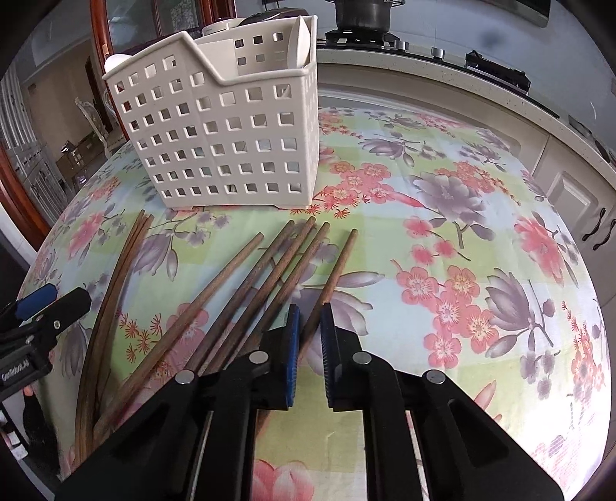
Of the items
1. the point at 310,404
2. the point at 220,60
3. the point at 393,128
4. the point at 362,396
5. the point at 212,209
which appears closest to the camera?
the point at 362,396

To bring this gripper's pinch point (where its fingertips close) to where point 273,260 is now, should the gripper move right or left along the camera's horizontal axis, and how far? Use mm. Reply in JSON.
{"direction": "left", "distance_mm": 25}

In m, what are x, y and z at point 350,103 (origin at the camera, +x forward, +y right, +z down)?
(0.543, 0.112, -0.411)

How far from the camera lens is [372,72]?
1.430 ft

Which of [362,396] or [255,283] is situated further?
[255,283]

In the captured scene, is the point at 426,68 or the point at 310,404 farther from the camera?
the point at 426,68

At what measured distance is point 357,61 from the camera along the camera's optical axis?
0.417 m

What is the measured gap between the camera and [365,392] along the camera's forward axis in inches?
2.62

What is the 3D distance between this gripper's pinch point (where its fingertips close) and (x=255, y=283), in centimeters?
4.5

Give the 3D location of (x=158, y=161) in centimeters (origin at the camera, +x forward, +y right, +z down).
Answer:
(15.3, -12.2, -7.5)

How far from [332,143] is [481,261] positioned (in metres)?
0.205

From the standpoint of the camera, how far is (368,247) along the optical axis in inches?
6.34

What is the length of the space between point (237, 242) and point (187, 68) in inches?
5.08

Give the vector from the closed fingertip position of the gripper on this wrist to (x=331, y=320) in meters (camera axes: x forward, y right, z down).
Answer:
(-0.021, 0.009, -0.006)

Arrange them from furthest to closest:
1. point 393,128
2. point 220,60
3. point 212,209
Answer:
point 393,128
point 212,209
point 220,60

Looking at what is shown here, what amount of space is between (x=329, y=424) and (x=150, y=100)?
22.4 centimetres

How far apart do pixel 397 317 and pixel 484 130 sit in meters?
0.446

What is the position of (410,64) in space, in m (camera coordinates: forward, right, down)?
(0.360, 0.220, -0.415)

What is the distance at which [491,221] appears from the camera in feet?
0.563

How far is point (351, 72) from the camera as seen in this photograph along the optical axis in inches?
18.30

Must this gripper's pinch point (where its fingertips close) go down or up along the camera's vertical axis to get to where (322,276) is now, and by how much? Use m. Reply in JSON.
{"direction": "up", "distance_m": 0.023}

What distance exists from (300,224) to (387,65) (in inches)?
19.33

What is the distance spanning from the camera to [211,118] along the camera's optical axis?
124 millimetres

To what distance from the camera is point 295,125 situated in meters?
0.127

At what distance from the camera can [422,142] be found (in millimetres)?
262

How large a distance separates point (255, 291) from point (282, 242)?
40mm

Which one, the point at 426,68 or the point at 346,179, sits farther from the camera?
the point at 426,68
